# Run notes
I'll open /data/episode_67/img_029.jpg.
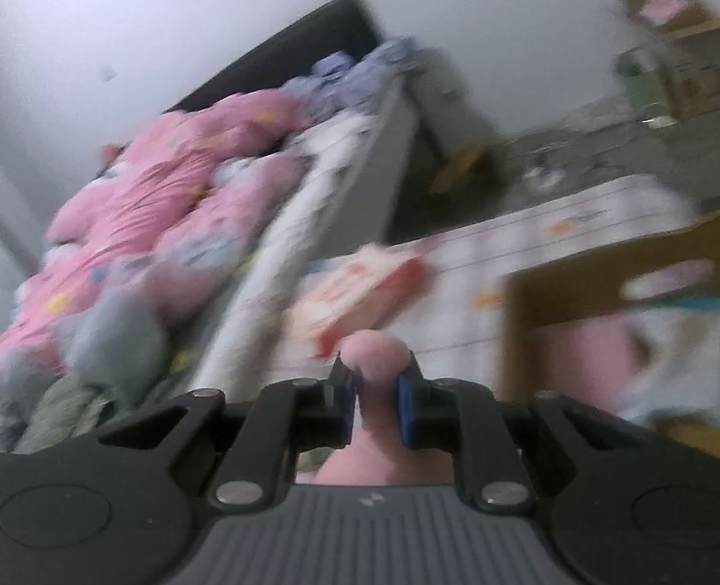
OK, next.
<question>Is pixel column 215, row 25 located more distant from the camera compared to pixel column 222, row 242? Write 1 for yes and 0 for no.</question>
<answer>1</answer>
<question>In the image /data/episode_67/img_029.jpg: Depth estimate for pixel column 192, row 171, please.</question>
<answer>Approximately 1.33m.</answer>
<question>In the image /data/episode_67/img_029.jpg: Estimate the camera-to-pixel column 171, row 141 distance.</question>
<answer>Its depth is about 1.42m.</answer>
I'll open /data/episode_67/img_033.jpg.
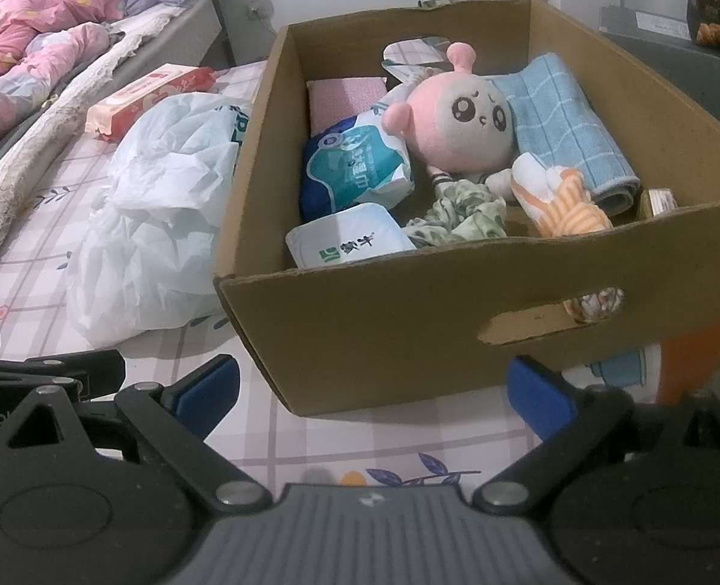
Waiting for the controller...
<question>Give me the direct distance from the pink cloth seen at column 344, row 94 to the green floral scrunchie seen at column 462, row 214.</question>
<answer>About 0.19m apart.</answer>
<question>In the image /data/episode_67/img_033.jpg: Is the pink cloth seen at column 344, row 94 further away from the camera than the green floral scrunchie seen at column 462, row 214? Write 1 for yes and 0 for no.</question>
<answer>1</answer>
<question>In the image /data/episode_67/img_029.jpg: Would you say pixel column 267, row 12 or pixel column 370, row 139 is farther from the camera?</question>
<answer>Pixel column 267, row 12, I'd say.</answer>
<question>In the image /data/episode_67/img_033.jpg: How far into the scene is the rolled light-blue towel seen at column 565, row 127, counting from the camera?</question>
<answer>The rolled light-blue towel seen at column 565, row 127 sits about 0.28m away.</answer>
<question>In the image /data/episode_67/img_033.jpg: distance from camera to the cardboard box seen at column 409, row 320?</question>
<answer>Roughly 0.18m from the viewpoint.</answer>
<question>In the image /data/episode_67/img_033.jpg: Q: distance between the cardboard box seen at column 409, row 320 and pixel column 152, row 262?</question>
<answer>That's roughly 0.14m.</answer>
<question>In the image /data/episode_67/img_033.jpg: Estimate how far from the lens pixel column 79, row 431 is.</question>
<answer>That's 0.07m.</answer>
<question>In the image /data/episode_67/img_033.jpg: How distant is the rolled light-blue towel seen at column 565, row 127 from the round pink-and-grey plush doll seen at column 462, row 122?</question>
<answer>My estimate is 0.08m.</answer>
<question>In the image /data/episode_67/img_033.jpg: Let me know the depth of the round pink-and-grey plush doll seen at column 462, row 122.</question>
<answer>0.27m or so.</answer>
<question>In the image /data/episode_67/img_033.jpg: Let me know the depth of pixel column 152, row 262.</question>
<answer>It's 0.22m away.</answer>
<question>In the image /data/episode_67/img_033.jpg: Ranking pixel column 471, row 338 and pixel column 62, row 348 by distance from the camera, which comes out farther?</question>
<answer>That would be pixel column 62, row 348.</answer>
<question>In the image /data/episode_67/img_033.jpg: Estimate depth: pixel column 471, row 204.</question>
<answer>I'd say 0.26m.</answer>
